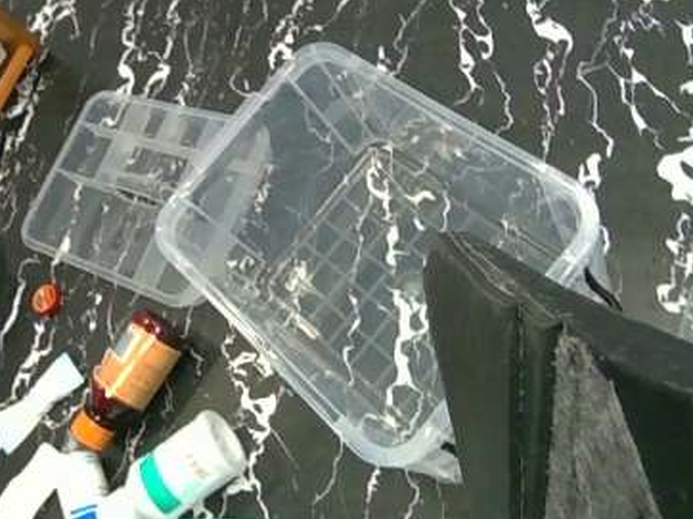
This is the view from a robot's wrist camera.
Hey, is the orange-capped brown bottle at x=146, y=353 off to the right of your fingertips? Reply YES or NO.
NO
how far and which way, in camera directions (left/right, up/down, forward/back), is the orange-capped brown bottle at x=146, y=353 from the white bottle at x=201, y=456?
43 mm to the left, then 50 mm up, then 57 mm forward
